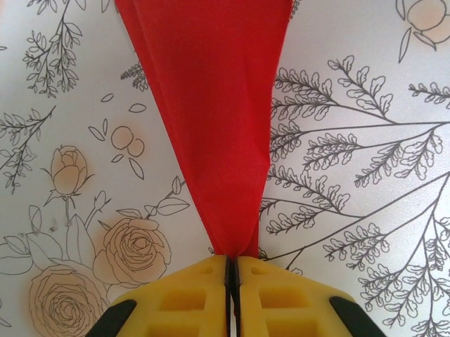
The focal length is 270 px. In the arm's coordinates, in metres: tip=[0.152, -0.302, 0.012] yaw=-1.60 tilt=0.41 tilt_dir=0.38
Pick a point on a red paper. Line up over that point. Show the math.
Red paper: pixel (211, 105)
Where the gripper would land: (233, 267)
Gap right in the picture ≈ -0.006 m
Gap up in the picture ≈ 0.055 m
Picture right, in the arm's axes = (cos(yaw), sin(yaw)) = (cos(-1.60), sin(-1.60)) = (-0.029, -1.000)
Picture up, in the arm's axes = (-sin(yaw), cos(yaw)) = (1.000, -0.029)
Move = gap right × picture right + gap up × picture up = -0.006 × (-0.029, -1.000) + 0.055 × (1.000, -0.029) = (0.055, 0.004) m
New position = tip + move = (0.152, -0.302) + (0.055, 0.004) = (0.207, -0.298) m
Distance to move = √(0.055² + 0.004²) = 0.055 m
Lined up to begin with (within 0.02 m)? 0.055 ≥ 0.02, so no
